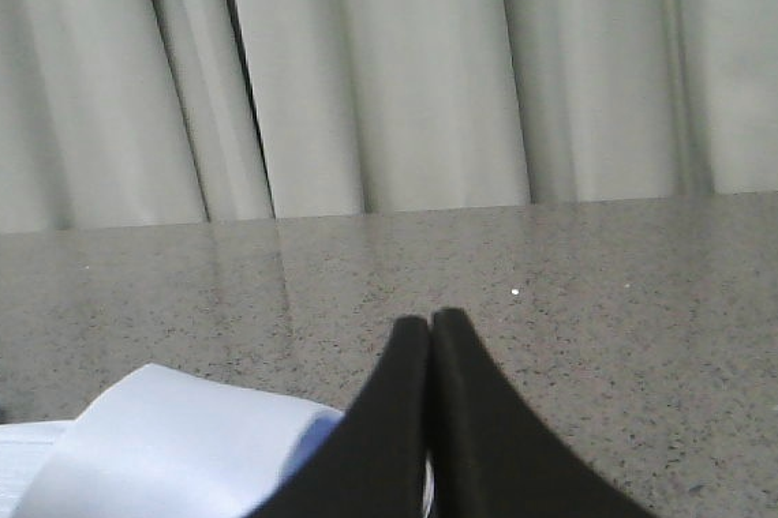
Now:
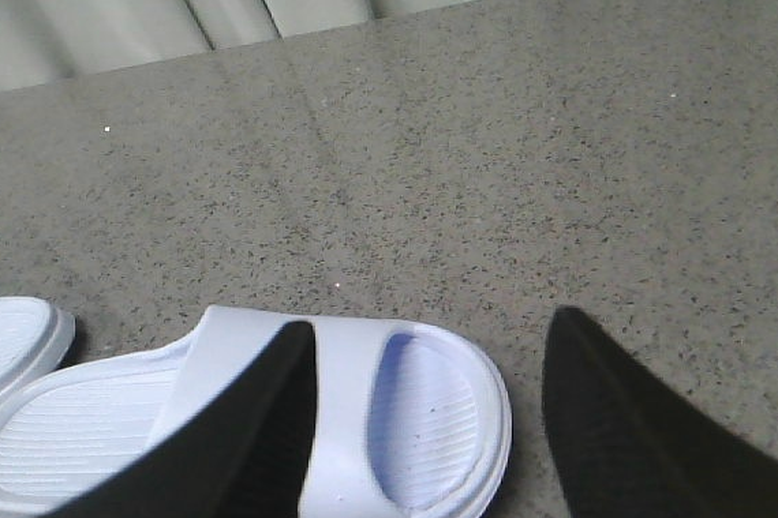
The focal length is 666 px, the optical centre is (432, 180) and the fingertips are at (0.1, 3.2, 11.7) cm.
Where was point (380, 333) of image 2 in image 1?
[306, 412]
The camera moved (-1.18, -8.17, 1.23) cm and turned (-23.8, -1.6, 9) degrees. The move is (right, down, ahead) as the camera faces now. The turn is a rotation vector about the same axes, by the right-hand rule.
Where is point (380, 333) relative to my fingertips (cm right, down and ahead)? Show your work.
Same point in image 1: (306, 412)
Lens distortion: small
Corrected for the turn = (306, 412) rotated by (23.8, 1.6, -9) degrees = (346, 141)
Shift in y = 141 - 333 = -192 px
Pixels from centre = 141 - 180 = -39 px
Depth = (focal length × move down - pixels from centre × move ahead) / shift = (666 × (-8.17) - (-39) × 1.23) / (-192) = (-5441.22 - (-47.97)) / (-192) = -5393.25 / (-192) = 28.1 cm
Right of the camera = (x - centre x) × depth / focal length = (380 - 432) × 28.1 / 666 = -2.2 cm
Down from the camera = (y - centre y) × depth / focal length = (333 - 180) × 28.1 / 666 = 6.5 cm
From the fingertips = (right, down, depth) - fingertips = (-2.2, 6.5, 28.1) - (0.1, 3.2, 11.7) = (-2.3, 3.3, 16.4) cm
Between the fingers? no
